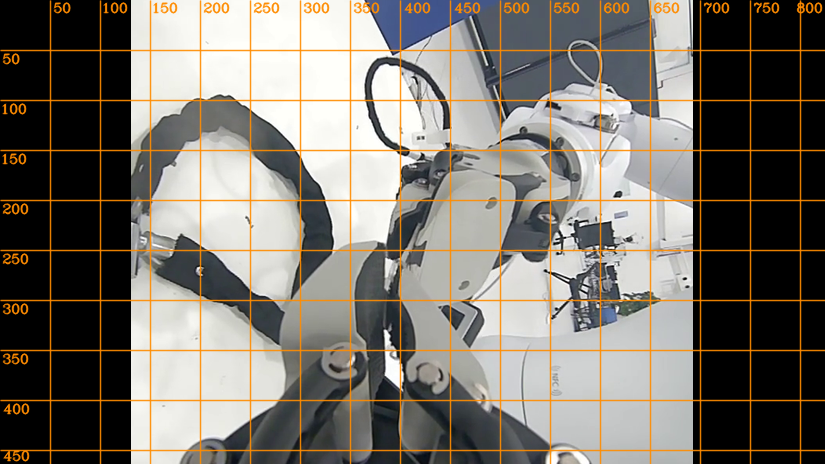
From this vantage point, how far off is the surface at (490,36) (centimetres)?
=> 403.9
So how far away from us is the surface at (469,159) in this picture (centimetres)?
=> 22.0
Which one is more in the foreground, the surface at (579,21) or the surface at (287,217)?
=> surface at (287,217)
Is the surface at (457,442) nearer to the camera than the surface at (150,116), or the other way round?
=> surface at (457,442)
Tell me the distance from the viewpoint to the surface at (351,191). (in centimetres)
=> 50.5
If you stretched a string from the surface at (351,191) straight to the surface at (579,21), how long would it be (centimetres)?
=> 409.4
